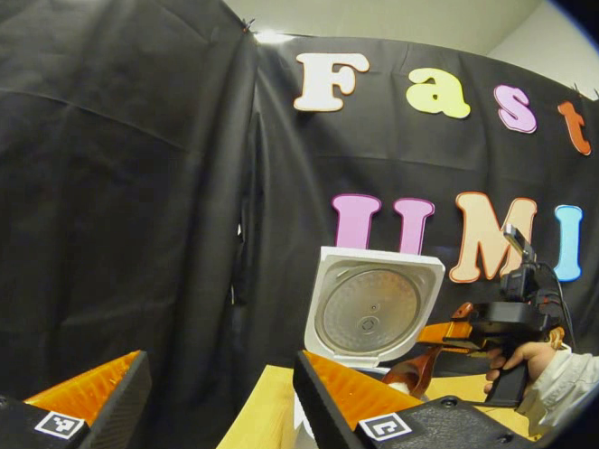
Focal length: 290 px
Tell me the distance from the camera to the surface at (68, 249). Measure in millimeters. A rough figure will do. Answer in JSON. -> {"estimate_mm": 309}
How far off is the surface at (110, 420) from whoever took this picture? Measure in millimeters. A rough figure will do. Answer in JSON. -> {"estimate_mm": 62}
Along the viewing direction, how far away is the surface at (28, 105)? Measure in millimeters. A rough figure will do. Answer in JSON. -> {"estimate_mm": 206}
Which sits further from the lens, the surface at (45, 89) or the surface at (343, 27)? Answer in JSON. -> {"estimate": "surface at (343, 27)"}
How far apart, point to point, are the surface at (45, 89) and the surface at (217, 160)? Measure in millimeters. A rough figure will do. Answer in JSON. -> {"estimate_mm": 544}
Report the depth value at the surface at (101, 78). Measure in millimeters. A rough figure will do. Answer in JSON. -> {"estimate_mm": 313}
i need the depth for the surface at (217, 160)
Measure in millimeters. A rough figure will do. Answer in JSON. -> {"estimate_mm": 760}
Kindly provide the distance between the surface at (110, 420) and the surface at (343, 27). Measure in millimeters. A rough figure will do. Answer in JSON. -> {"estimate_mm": 1410}
